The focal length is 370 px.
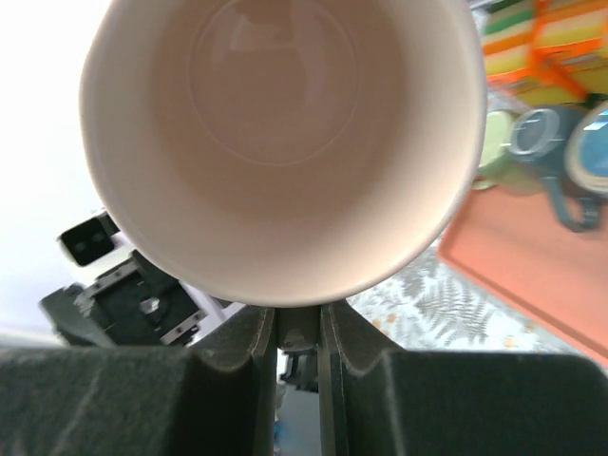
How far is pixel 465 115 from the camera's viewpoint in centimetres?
9.0

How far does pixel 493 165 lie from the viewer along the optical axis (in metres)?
0.43

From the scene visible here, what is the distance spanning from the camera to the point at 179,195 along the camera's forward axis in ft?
0.37

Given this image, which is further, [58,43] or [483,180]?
[58,43]

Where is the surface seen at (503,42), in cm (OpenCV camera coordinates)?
(22.2, -21.2, 41.2)

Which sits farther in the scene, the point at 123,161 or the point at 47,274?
the point at 47,274

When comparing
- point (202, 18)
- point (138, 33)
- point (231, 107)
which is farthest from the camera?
point (231, 107)

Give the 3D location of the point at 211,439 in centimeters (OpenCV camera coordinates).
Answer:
(-1.1, 2.6, 4.6)

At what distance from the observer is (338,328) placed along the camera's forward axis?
0.09 meters

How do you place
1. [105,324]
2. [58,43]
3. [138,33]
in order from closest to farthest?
1. [138,33]
2. [105,324]
3. [58,43]

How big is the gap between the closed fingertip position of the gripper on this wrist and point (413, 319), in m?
0.53

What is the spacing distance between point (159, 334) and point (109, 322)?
0.150 ft

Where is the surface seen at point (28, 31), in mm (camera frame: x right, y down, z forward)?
(-523, -380, 701)

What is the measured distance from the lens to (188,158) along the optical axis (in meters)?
0.12

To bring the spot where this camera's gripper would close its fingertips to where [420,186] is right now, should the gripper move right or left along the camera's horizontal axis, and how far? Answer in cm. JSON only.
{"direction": "right", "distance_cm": 3.4}

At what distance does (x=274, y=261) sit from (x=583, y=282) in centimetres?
40.8

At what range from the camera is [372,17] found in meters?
0.11

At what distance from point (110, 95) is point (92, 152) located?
0.01 m

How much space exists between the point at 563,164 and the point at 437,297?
1.001ft

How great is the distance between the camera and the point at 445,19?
8.4cm

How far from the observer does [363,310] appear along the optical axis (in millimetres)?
782

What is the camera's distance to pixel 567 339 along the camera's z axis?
36.2cm

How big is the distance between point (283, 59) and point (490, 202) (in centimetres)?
48.6

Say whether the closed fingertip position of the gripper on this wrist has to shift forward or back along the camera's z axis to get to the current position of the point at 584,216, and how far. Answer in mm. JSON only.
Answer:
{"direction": "forward", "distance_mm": 228}

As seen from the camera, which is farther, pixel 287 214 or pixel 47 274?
pixel 47 274

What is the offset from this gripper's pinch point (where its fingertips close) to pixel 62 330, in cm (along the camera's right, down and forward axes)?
(-19.7, 6.1, 15.3)

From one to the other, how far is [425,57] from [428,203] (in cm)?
3.9
